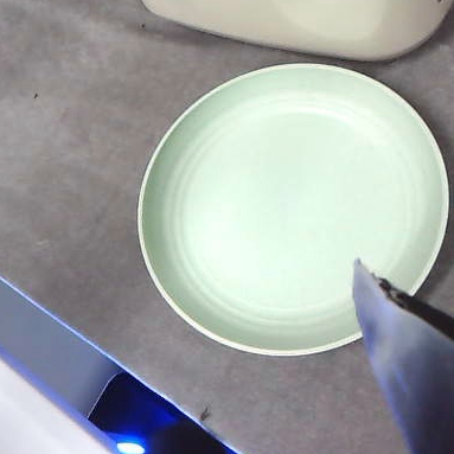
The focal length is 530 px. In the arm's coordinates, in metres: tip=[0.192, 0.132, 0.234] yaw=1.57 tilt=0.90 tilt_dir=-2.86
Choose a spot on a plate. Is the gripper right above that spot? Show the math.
Plate: at (295, 208)
Where the gripper would land: (298, 390)
Error right in the image ≈ 0.012 m
Error up in the image ≈ 0.114 m
Image right, in the arm's axes = (cos(yaw), sin(yaw)) = (cos(1.57), sin(1.57)) = (0.001, 1.000)
Image up, in the arm's axes = (-sin(yaw), cos(yaw)) = (-1.000, 0.001)
Move = error right × image right + error up × image up = 0.012 × (0.001, 1.000) + 0.114 × (-1.000, 0.001) = (-0.114, 0.012) m
Goal = tip + move = (0.192, 0.132) + (-0.114, 0.012) = (0.078, 0.144) m
Distance to move = √((-0.114)² + 0.012²) = 0.115 m
Lined up (within 0.02 m)? 0.115 ≥ 0.02, so no
